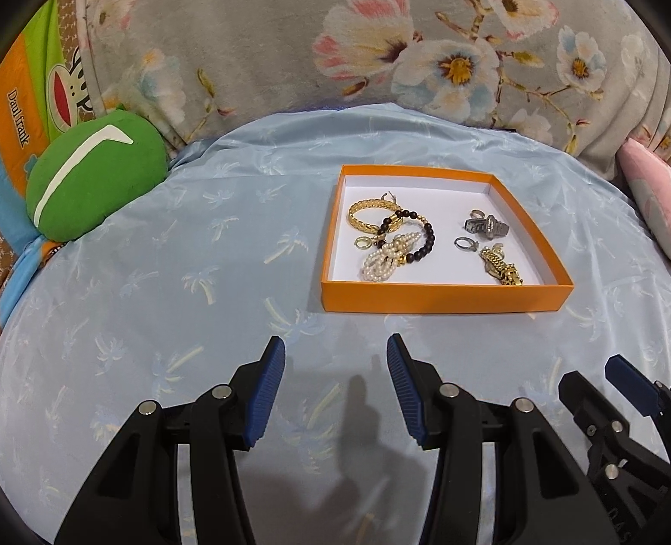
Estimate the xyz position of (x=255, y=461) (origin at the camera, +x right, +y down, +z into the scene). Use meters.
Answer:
(-0.043, 0.102, 0.112)

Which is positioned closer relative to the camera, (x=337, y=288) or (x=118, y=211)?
(x=337, y=288)

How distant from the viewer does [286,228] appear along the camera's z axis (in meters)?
0.271

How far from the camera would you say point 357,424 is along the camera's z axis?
0.421ft

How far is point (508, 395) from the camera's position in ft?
0.420

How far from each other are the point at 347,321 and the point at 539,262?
19.5cm

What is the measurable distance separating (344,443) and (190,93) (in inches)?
23.60

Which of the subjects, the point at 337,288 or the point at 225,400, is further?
the point at 337,288

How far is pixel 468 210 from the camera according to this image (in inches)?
11.02

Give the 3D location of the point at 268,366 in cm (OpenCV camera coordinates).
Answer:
(-2.5, 3.6, 9.4)

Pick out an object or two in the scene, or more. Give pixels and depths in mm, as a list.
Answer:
- pale blue bedspread (163, 293): 208 mm
- orange tray (446, 299): 167 mm

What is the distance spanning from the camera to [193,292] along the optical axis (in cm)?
20.9

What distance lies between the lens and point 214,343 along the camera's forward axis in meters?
0.171

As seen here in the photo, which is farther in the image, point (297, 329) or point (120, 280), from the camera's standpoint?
point (120, 280)

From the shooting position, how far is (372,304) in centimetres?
17.8

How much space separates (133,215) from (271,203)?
0.806ft

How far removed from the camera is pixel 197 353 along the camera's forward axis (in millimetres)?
164

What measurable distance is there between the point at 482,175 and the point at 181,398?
15.50 inches
